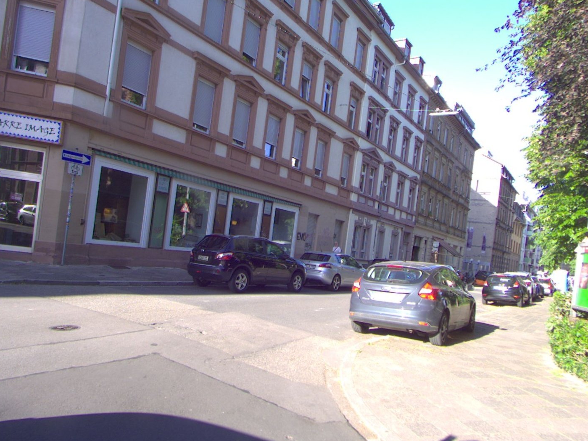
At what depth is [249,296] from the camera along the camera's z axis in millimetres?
10956

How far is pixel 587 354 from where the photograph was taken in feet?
19.7

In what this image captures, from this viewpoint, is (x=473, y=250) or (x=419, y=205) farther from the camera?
(x=473, y=250)

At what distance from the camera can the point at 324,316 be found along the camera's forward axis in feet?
31.1

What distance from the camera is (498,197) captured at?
62201mm

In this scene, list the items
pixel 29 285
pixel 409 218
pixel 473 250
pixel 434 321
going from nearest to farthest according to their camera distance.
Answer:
pixel 434 321
pixel 29 285
pixel 409 218
pixel 473 250

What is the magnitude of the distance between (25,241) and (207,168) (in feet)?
21.5

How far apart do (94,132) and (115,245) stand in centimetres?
336

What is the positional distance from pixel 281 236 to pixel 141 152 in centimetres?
935

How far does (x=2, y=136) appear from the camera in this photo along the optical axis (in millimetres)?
11279

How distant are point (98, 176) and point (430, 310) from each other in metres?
10.3

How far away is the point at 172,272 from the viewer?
13737mm

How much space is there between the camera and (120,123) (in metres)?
13.0

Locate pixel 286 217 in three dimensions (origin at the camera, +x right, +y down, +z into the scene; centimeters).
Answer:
(-37, -15, 2133)

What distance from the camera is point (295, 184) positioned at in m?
20.6

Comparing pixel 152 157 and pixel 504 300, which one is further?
pixel 504 300

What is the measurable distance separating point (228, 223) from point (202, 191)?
1.61 meters

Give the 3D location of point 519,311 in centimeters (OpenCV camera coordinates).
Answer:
(936, 363, 1710)

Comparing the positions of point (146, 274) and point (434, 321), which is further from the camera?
point (146, 274)

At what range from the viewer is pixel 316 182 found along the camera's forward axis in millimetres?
22190

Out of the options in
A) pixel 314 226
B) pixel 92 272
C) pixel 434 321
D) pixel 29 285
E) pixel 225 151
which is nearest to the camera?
pixel 434 321

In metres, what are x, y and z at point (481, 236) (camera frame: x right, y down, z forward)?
(28.29, 2.36, 62.55)

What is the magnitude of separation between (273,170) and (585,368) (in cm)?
1491
